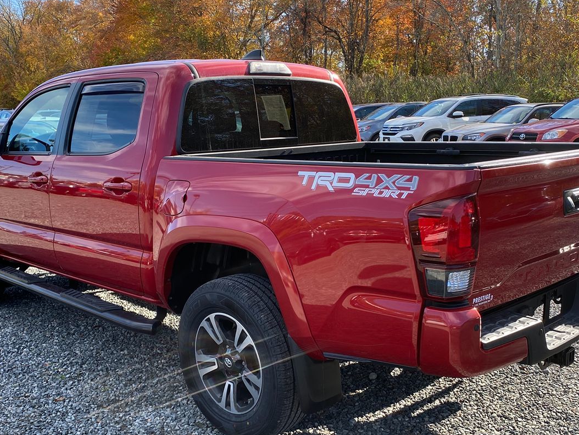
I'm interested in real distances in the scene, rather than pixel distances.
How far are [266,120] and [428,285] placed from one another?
2122mm

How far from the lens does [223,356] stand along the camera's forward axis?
332cm

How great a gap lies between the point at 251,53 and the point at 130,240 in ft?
5.10

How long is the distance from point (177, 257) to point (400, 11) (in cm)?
3833

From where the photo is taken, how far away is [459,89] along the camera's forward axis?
87.4 ft

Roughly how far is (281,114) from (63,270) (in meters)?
2.00

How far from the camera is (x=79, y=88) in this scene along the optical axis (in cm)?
436

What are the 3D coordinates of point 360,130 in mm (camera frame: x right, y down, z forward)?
(2242, -2741, 19657)

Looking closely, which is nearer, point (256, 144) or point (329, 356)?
point (329, 356)

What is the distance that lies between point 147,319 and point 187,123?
1246 mm

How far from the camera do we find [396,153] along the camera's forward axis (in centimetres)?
465

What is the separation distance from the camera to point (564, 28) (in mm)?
26923

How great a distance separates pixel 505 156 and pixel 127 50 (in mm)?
44757

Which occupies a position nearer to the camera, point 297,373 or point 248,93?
point 297,373

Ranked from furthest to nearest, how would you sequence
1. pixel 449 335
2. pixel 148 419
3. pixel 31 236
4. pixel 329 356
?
pixel 31 236, pixel 148 419, pixel 329 356, pixel 449 335

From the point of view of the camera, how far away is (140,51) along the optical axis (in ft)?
141

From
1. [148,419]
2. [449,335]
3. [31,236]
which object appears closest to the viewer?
[449,335]

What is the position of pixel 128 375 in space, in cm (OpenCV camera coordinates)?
(-110, 108, 416)

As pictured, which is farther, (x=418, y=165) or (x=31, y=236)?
(x=31, y=236)

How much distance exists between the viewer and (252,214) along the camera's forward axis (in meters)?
3.05

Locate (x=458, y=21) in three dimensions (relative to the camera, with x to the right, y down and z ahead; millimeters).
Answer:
(9566, -11011, 35519)

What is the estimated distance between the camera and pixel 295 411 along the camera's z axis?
3.04 m

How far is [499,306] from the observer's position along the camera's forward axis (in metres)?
2.78
